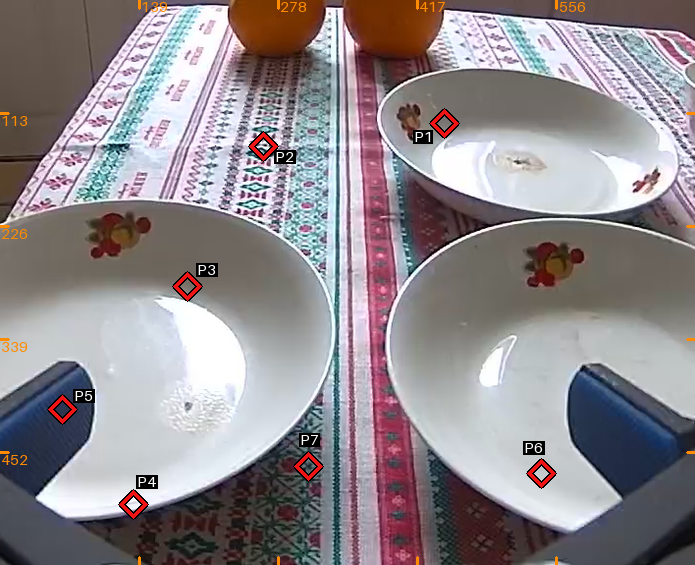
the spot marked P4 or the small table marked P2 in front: the spot marked P4
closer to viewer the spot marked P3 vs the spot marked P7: the spot marked P7
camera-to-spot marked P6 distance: 25cm
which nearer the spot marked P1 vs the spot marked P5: the spot marked P5
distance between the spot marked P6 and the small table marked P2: 28cm
